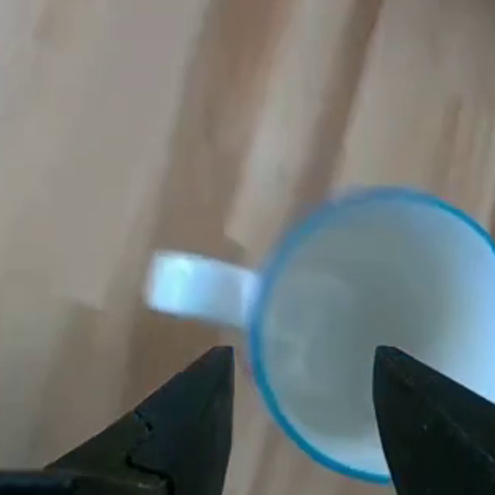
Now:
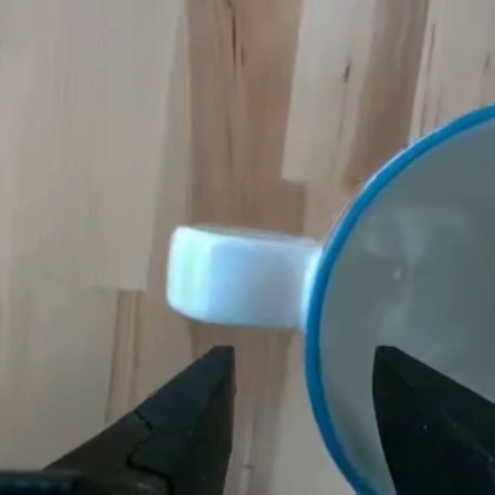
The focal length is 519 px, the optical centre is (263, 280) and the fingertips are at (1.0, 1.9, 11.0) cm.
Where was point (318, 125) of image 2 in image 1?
[260, 201]
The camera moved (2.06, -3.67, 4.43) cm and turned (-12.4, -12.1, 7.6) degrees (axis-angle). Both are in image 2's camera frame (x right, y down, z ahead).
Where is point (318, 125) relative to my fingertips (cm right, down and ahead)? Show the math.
Same point in image 1: (260, 201)
Lens distortion: small
Without the rotation = (260, 201) rotated by (12.4, 12.1, -7.6) degrees = (355, 71)
Shift in y = 71 − 125 = -54 px
Pixels from centre = 71 − 280 = -209 px
Depth = (focal length × move down − pixels from centre × move ahead) ÷ shift = (519 × (-3.67) − (-209) × 4.43) ÷ (-54) = (-1904.73 − (-925.87)) ÷ (-54) = -978.86 ÷ (-54) = 18.1 cm
Right of the camera = (x − centre x) × depth ÷ focal length = (318 − 263) × 18.1 ÷ 519 = 1.9 cm
Down from the camera = (y − centre y) × depth ÷ focal length = (125 − 280) × 18.1 ÷ 519 = -5.4 cm
Offset = (right, down, depth) − fingertips = (1.9, -5.4, 18.1) − (1.0, 1.9, 11.0) = (0.9, -7.3, 7.1) cm
If I closed now, would that point be between the fingertips? no
